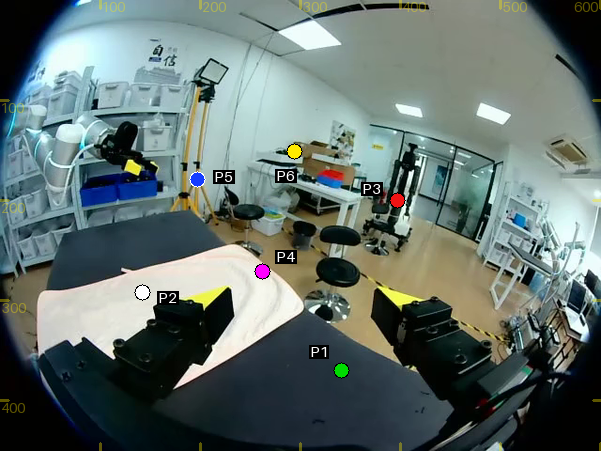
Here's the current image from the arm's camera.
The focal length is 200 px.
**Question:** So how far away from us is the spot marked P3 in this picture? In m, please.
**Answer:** 2.56 m

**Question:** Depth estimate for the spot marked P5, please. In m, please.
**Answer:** 1.77 m

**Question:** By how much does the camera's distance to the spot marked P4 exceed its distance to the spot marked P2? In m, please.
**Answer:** 0.19 m

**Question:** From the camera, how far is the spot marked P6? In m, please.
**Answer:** 3.08 m

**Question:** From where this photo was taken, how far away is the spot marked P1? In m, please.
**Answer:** 0.29 m

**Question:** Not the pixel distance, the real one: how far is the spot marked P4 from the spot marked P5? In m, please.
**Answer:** 1.68 m

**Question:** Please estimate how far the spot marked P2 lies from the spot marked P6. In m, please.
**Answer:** 3.05 m

